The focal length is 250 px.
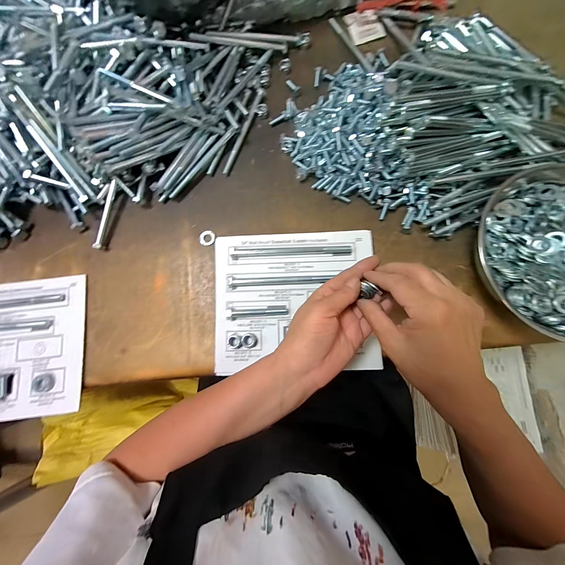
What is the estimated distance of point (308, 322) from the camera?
0.744ft

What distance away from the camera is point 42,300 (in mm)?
361

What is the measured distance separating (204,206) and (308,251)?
182 millimetres

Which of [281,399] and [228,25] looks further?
[228,25]

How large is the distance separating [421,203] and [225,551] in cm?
43.3

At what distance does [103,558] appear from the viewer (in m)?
0.167

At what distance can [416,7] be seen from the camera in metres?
0.410

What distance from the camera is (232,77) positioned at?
41.2 cm

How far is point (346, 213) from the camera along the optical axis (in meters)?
0.384

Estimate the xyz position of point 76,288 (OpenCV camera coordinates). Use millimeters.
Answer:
(-311, 9, 375)

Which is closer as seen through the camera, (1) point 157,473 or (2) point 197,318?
(1) point 157,473

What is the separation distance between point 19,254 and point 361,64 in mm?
637

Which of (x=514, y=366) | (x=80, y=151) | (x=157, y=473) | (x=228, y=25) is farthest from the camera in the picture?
(x=514, y=366)

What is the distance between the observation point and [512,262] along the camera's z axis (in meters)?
0.340

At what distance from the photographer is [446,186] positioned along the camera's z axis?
0.381m

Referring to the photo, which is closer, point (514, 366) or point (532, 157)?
point (532, 157)

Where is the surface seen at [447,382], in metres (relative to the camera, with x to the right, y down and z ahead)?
(0.129, 0.078, 0.194)

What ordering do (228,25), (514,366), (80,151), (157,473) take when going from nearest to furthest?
(157,473), (80,151), (228,25), (514,366)

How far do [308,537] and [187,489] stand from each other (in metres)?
0.095

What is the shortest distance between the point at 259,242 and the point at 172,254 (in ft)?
0.458

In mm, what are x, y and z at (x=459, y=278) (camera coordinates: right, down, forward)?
(258, -7, 362)

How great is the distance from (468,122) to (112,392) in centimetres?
101.6

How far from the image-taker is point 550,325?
312mm
